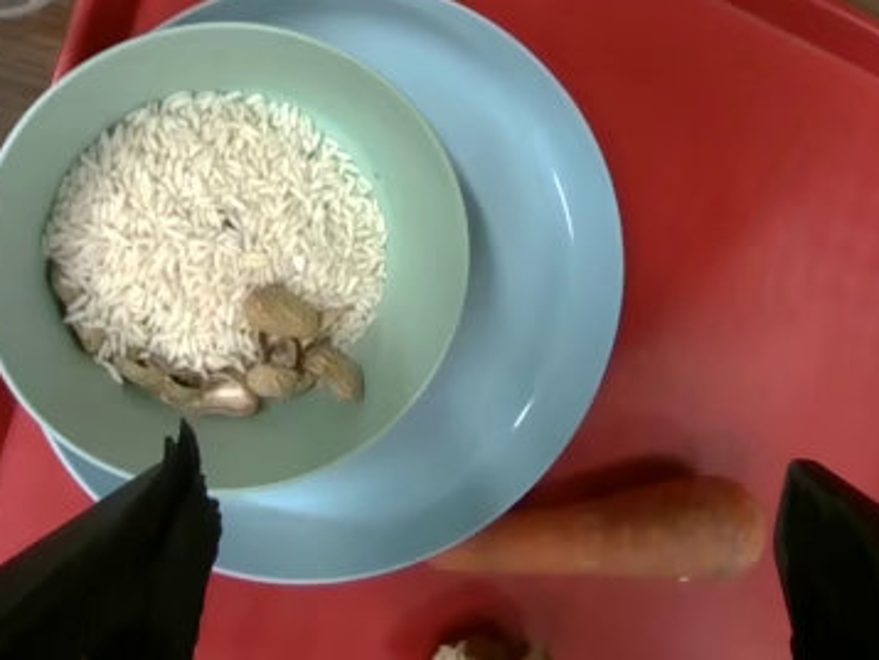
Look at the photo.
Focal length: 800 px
how far should the hand go to the side and up or down to be in front of the bowl at x=244, y=57
I need it in centimeters. Number only. Use signs: + is right and up.
Answer: [-6.7, 1.7]
In the gripper's own frame, what is the left/right and up/down move toward the plate at x=360, y=520 (centimeters)? Number only. Use signs: + is right and up.
Answer: [-4.4, -13.2]
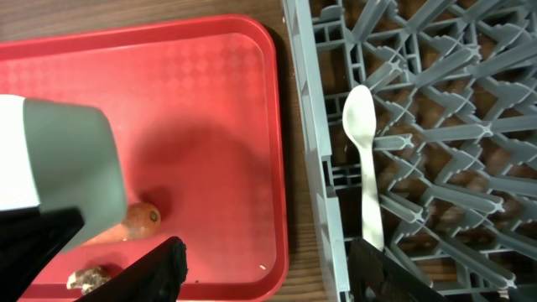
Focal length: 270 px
how far should the hand go to the side and up or down to be in front of the red tray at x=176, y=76
I need it in centimeters. Number only. Positive means right and up.
Answer: [-10.0, 2.0]
